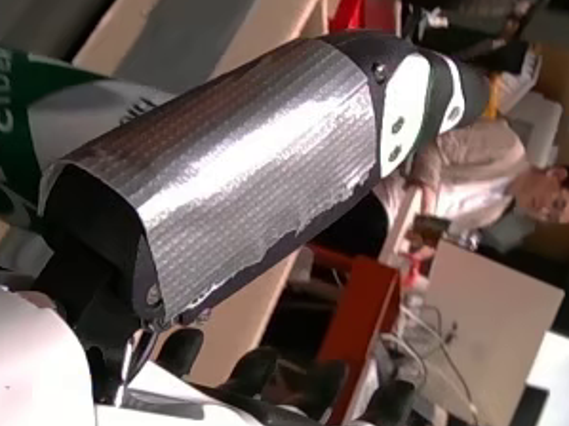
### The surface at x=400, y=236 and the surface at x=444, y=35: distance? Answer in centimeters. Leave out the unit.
65.8

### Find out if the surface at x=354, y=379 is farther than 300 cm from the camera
No

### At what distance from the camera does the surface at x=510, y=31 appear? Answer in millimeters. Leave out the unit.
1918

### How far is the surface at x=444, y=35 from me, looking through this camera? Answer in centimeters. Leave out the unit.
219.2

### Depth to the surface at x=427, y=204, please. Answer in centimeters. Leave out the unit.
225.6

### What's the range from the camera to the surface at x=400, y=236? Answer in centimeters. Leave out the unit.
193.3

